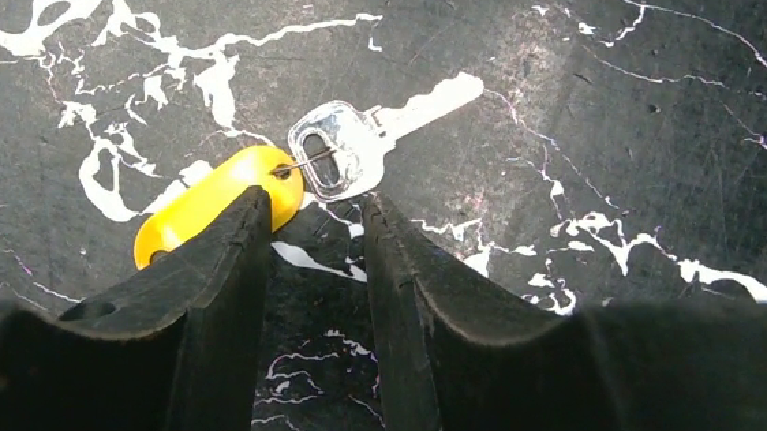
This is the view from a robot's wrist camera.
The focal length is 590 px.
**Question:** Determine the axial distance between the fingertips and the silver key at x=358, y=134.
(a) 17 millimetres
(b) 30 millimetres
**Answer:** a

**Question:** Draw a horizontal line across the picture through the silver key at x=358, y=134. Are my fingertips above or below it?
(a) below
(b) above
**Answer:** a

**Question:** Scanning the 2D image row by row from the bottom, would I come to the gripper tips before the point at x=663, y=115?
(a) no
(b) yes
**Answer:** b

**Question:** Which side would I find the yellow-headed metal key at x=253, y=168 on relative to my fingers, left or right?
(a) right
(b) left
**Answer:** b

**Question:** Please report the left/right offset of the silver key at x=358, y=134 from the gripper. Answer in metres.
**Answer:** Right by 0.011 metres

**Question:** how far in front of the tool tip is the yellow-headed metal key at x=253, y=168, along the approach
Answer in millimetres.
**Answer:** 6 millimetres

